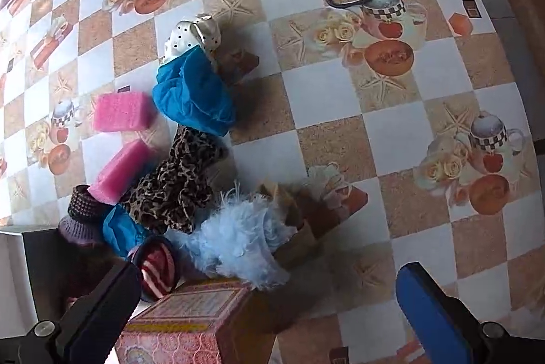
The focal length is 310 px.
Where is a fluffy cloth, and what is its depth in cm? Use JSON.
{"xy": [237, 240], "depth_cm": 21.3}
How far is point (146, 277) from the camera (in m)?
0.241
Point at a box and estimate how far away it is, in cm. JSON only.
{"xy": [193, 357], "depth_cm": 15.0}
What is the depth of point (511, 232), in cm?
24.7
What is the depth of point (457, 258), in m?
0.260
